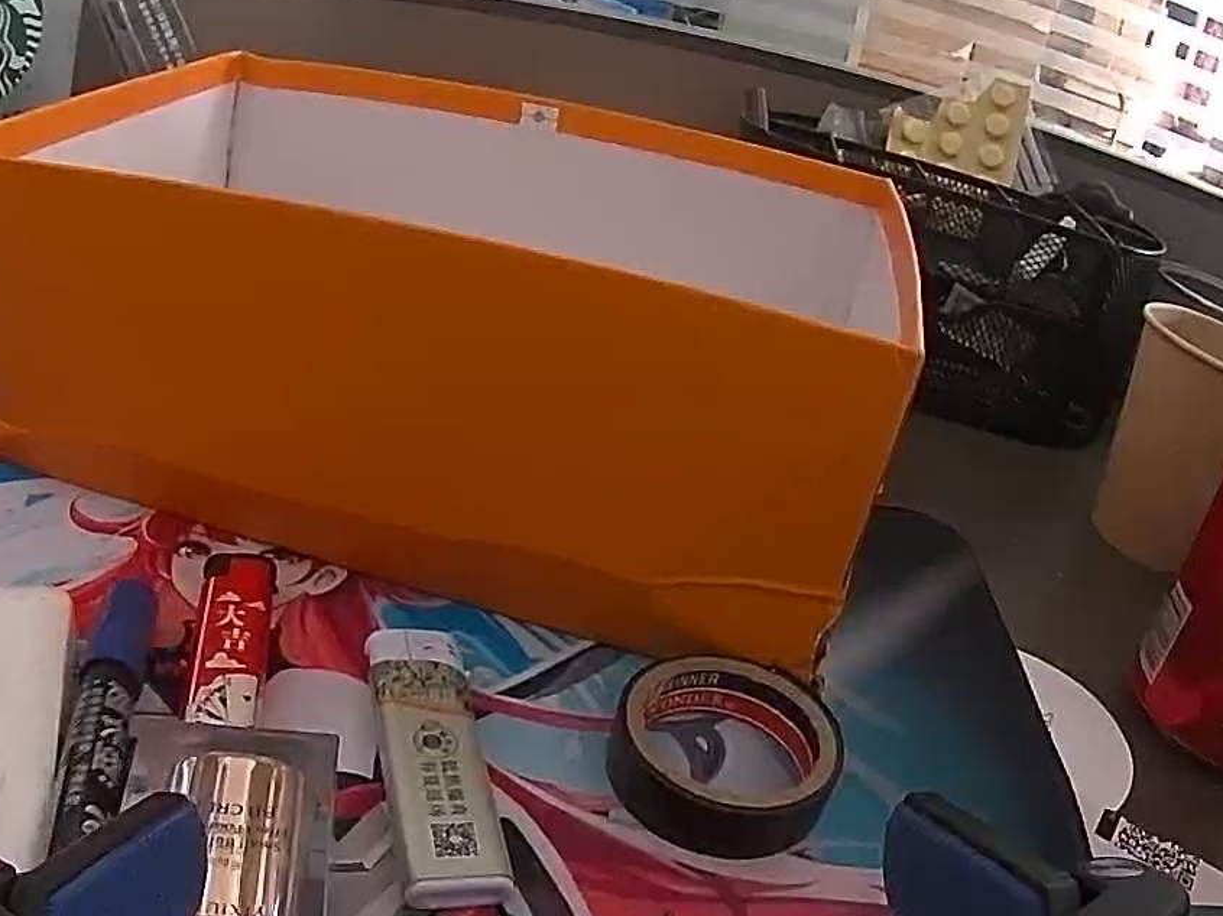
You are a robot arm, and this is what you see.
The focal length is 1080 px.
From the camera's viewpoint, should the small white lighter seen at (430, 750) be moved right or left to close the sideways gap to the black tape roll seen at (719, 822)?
Right
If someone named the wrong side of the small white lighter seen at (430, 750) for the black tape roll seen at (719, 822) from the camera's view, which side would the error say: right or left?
Left
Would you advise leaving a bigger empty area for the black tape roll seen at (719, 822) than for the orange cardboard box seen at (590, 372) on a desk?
No
